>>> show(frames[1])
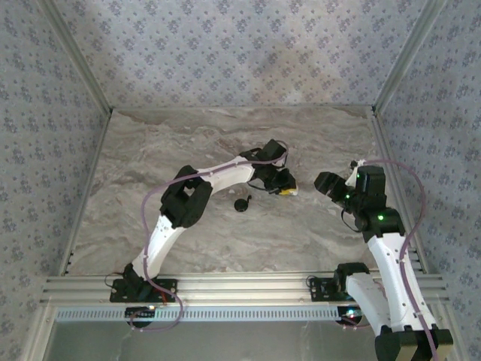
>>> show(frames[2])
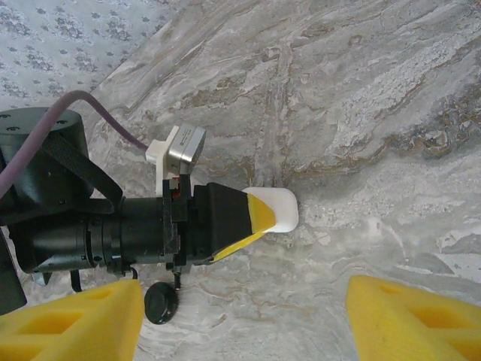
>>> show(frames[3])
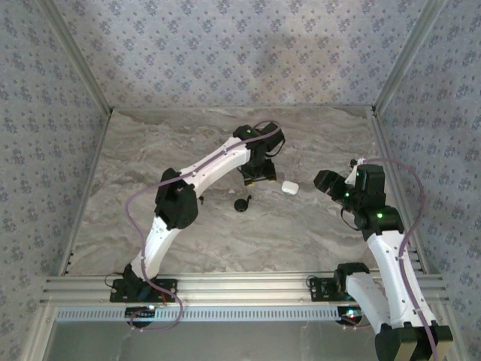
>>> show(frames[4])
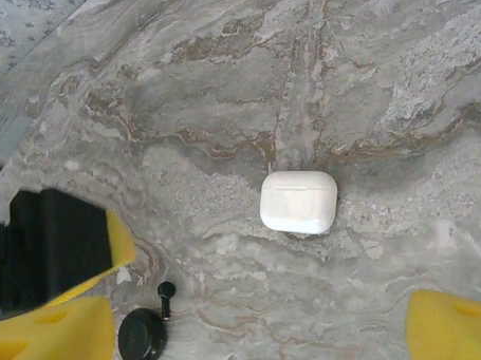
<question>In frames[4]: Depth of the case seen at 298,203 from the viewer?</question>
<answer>29.4 cm</answer>
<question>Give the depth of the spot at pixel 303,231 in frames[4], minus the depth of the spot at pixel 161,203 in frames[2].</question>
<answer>7.8 cm</answer>
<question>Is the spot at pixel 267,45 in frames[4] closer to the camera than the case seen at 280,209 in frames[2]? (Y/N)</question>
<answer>N</answer>
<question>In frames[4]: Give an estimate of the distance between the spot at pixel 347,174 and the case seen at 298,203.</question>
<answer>4.1 cm</answer>
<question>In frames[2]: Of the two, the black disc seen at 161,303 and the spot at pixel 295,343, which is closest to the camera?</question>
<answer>The spot at pixel 295,343</answer>
